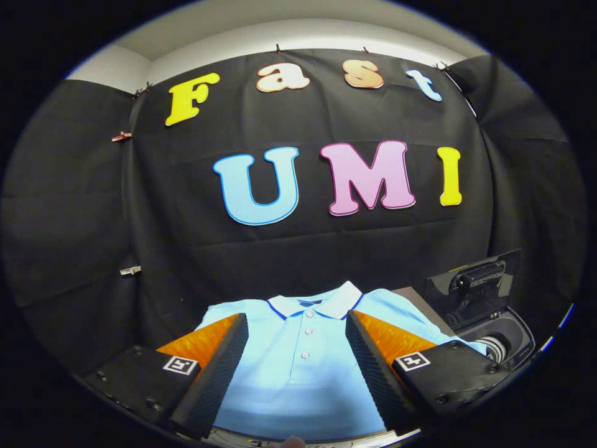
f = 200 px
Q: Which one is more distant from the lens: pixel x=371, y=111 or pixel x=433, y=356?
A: Pixel x=371, y=111.
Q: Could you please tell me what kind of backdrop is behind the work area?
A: Black fabric with colourful letters.
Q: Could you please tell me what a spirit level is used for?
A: A spirit level is used to check whether a surface is perfectly horizontal or vertical.
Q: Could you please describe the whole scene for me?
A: A wide, round fisheye view shows a light blue polo shirt with a white collar spread out between two dark gripper fingers with orange parts. Behind it hangs black cloth, held up by clips and decorated with colourful letters spelling "Fast UMI". At the right is a dark object with a raised, see-through-looking panel.
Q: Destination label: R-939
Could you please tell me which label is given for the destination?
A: The destination label is R-939.
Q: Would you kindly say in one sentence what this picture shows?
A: A light blue polo shirt is laid out in front of a two-fingered gripper, with large letters reading "Fast UMI" on a black cloth behind it.
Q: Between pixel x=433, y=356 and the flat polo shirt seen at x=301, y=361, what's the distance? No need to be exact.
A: 184 mm.
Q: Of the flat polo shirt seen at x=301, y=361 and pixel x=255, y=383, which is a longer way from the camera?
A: The flat polo shirt seen at x=301, y=361.
